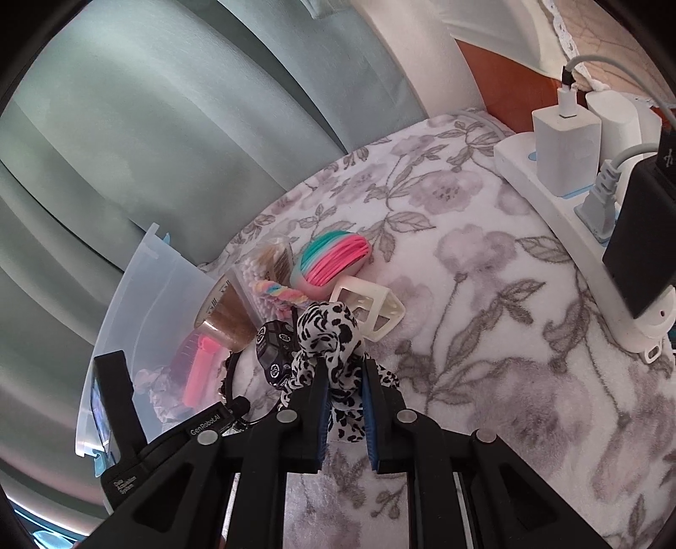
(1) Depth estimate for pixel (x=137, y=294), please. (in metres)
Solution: 0.218 metres.
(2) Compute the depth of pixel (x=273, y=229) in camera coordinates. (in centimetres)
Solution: Around 37.9 centimetres.
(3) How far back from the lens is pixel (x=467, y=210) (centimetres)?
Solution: Looks like 18.2 centimetres.
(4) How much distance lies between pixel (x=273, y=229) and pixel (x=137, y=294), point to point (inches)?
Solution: It comes to 8.8 inches.
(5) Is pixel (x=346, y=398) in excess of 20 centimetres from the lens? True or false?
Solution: false
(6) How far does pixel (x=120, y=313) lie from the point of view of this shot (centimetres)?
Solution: Around 19.2 centimetres.
